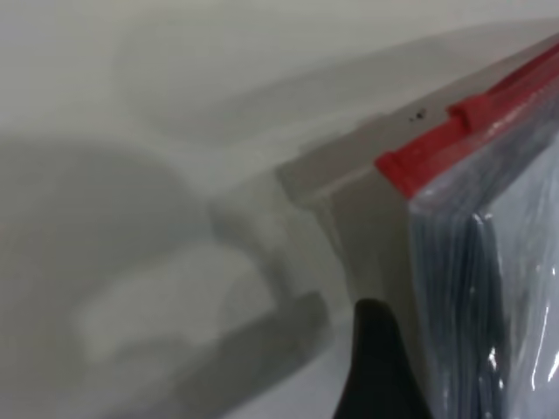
[request] The spot at (219, 256) — depth, in cm? Round it. Number only.
[reply] 13
[request] Give the depth of the spot at (1, 226) relative to the camera. Report lengths in cm. Round it. Number only.
[reply] 11
[request] Depth to the spot at (86, 113), please. Report lengths in cm. Round it. Number only.
[reply] 12
[request] What depth would a depth sensor at the camera report for the spot at (362, 75), in cm? Round it. Number only.
[reply] 16
